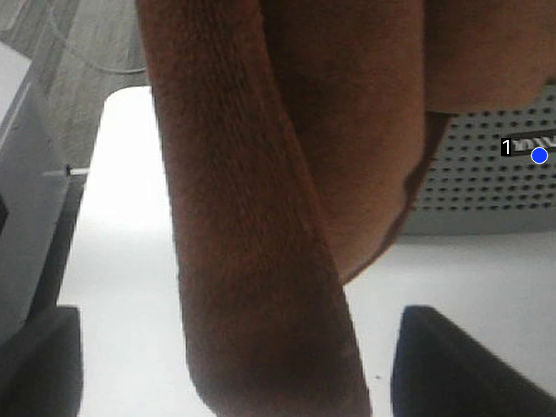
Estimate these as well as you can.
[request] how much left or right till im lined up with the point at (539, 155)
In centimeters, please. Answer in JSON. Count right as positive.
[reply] {"right_cm": 22.3}
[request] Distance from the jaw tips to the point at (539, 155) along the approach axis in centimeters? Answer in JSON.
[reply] {"value_cm": 32.7}
